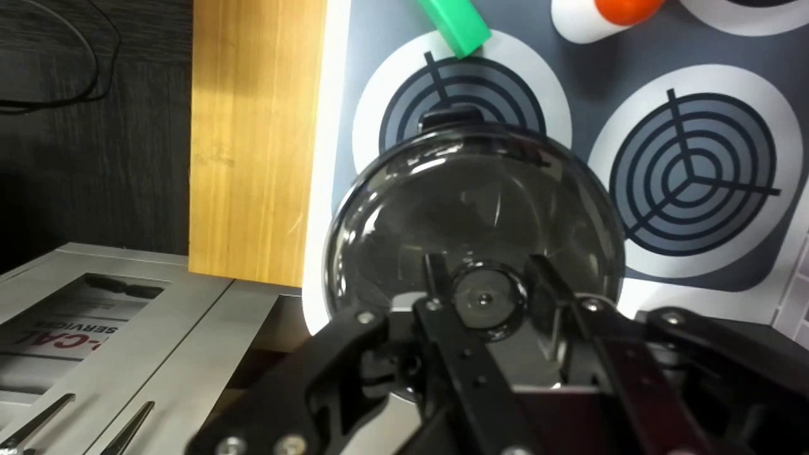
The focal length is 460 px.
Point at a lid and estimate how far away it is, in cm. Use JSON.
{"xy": [476, 193], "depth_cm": 17.8}
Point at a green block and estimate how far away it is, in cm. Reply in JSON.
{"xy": [473, 30], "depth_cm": 21.2}
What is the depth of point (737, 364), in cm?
10.1
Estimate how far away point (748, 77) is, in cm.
24.4
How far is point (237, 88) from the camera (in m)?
0.731
